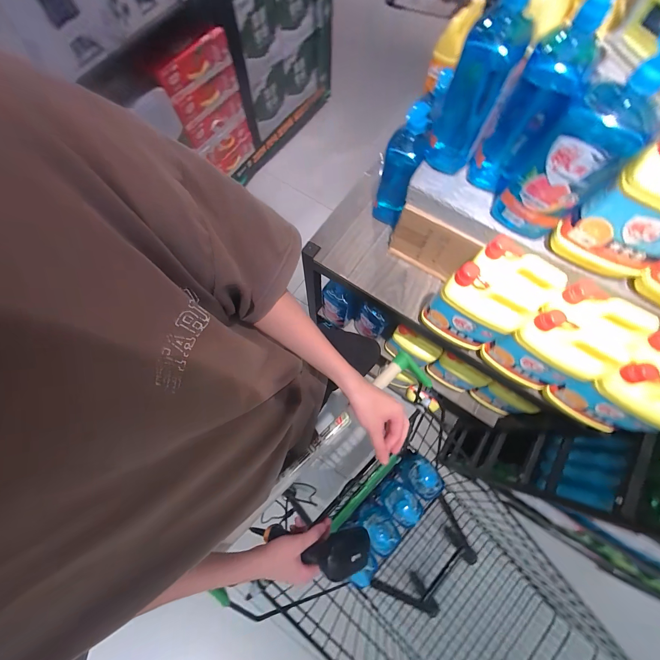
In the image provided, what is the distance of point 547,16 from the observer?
0.431m

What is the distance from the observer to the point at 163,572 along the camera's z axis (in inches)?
11.02

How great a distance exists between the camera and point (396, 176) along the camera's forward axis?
664 millimetres

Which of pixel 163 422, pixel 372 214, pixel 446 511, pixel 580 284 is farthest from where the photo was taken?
pixel 446 511

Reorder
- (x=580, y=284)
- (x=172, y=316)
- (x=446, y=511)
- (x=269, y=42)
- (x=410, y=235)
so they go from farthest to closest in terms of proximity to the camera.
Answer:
(x=269, y=42) > (x=446, y=511) > (x=410, y=235) > (x=580, y=284) > (x=172, y=316)

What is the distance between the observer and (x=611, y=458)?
2.109 feet

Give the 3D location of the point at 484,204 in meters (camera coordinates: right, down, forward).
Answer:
(0.292, -0.238, 0.560)

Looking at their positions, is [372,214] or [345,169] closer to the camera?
[372,214]

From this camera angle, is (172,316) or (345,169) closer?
(172,316)

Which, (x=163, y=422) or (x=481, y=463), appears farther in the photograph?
(x=481, y=463)

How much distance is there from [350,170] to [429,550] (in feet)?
6.876

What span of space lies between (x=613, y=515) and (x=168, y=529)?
2.378 ft

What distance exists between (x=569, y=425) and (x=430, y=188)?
0.646 meters

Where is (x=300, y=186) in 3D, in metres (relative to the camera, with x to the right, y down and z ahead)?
(-0.204, -0.984, 2.021)

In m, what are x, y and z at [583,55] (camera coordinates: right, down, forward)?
(0.330, -0.358, 0.385)

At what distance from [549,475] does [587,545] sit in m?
0.407

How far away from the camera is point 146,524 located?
0.841 feet

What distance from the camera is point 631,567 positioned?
860 millimetres

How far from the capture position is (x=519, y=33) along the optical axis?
1.344 ft

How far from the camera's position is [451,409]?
127.3cm

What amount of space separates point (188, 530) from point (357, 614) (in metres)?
0.682

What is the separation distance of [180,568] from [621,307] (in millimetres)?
698

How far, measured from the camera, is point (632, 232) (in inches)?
16.34
